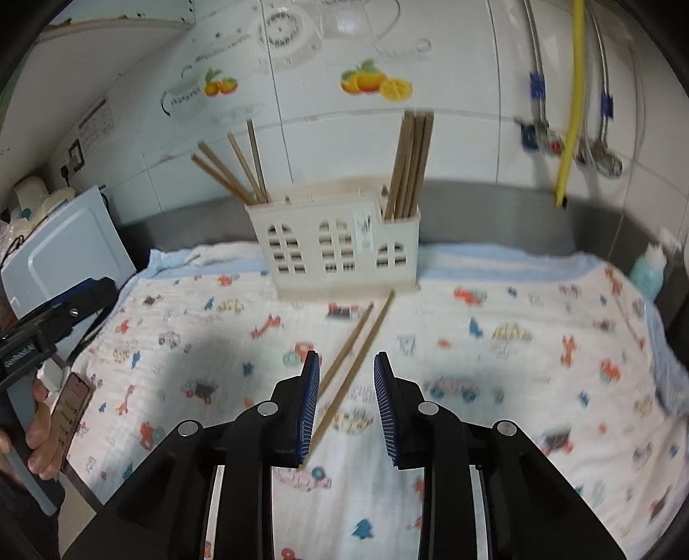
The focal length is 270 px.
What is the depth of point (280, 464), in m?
0.064
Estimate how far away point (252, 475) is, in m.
0.051
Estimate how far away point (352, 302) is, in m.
0.342
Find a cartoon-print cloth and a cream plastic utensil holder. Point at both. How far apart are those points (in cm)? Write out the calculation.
Cartoon-print cloth: pixel (558, 358), depth: about 22.5 cm
Cream plastic utensil holder: pixel (326, 241), depth: about 29.2 cm
Offset in the image plane: about 29.9 cm
Depth offset = 29.2 - 22.5 = 6.7 cm
Distance = sqrt(offset in the image plane^2 + depth offset^2) = sqrt(29.9^2 + 6.7^2) = 30.6 cm
